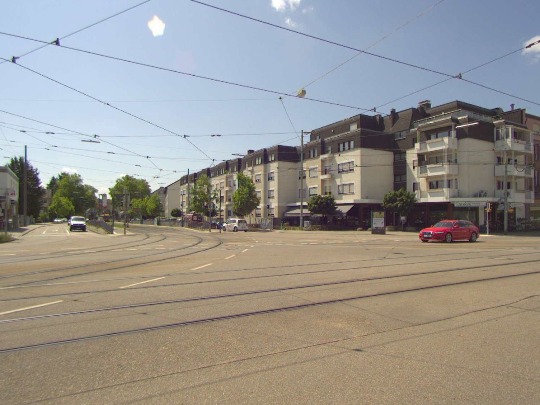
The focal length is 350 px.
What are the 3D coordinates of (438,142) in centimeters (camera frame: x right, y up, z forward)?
(1895, 653, 4070)

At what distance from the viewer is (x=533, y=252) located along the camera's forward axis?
50.6 feet

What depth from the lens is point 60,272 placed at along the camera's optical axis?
9.37 m

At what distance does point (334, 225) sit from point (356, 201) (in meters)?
4.61

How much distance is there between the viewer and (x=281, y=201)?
183 ft

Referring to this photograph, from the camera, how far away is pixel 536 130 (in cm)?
4895

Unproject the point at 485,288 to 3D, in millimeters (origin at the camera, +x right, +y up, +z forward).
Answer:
(4532, -1753, 7603)

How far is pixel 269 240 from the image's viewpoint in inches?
888

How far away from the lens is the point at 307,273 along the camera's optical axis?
9.41 metres

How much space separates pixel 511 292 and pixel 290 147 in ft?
166

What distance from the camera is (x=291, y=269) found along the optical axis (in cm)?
1032

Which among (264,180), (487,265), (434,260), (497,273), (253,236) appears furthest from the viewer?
(264,180)

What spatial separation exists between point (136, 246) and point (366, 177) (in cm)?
3465

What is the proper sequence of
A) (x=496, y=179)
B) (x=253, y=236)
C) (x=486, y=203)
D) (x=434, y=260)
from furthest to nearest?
1. (x=496, y=179)
2. (x=486, y=203)
3. (x=253, y=236)
4. (x=434, y=260)

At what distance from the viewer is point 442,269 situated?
10425mm

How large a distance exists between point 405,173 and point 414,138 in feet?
14.8

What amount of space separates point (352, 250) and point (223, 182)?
57.2 meters

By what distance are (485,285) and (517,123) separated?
147ft

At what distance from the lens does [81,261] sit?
38.3 ft

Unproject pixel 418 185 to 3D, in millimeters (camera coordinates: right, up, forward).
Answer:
(18477, 2069, 44764)

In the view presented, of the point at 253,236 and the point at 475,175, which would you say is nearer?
the point at 253,236

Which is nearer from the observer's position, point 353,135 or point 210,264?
point 210,264

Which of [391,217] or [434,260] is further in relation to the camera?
[391,217]
